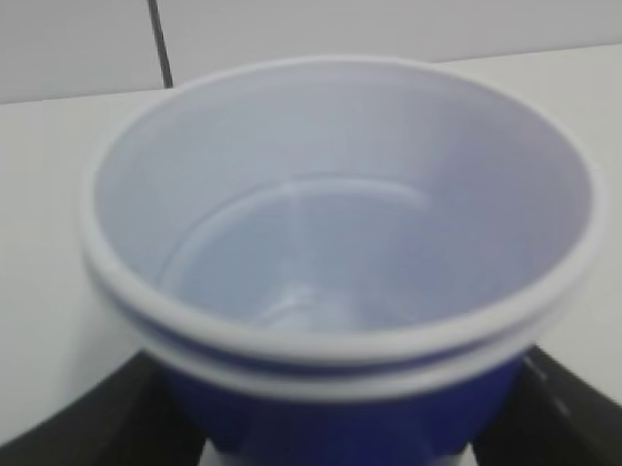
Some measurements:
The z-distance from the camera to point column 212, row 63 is 309 millimeters.
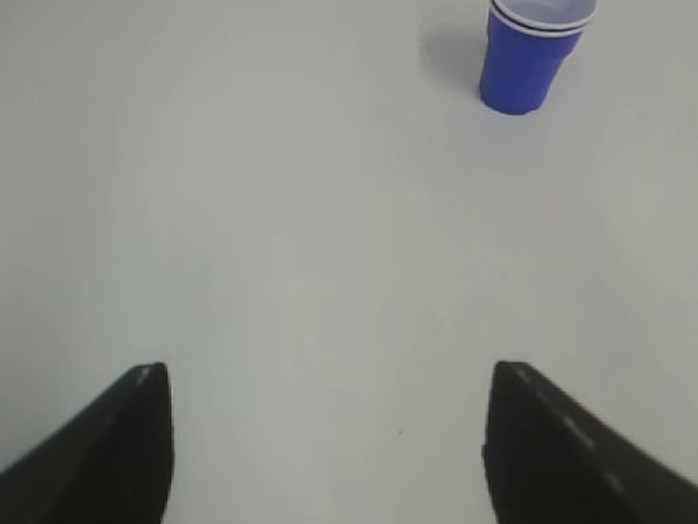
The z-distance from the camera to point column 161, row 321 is 394 millimeters.
